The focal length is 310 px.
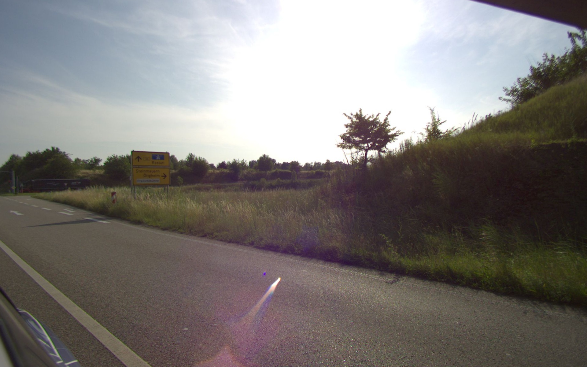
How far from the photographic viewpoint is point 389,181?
35.5 feet

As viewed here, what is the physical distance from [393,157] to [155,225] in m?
10.1

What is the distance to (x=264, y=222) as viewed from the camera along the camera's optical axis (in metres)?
9.98

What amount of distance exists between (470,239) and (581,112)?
8268mm

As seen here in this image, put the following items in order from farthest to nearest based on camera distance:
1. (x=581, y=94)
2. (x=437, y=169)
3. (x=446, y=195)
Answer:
(x=581, y=94)
(x=437, y=169)
(x=446, y=195)

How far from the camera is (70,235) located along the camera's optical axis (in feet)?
31.4

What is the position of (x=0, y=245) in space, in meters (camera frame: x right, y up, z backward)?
(-7.44, -1.58, -7.85)

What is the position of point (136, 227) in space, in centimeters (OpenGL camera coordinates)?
(-568, -161, -1137)

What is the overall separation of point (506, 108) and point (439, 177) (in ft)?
26.8

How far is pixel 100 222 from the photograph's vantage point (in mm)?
13104

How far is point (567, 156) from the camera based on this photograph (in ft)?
26.2

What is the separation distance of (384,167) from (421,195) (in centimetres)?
272

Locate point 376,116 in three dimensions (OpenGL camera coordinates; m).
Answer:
(3.95, 2.89, -13.71)

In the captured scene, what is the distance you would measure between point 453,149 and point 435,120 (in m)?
4.36

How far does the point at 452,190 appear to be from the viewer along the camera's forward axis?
27.3ft

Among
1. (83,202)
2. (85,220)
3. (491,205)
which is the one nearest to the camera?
(491,205)

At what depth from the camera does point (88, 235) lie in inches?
375

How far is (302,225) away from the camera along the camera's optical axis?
840 centimetres

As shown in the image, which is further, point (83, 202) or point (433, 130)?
point (83, 202)

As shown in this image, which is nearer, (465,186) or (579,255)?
(579,255)

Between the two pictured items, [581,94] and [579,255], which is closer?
[579,255]

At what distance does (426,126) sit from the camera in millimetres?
13936

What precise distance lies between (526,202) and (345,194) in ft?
18.6
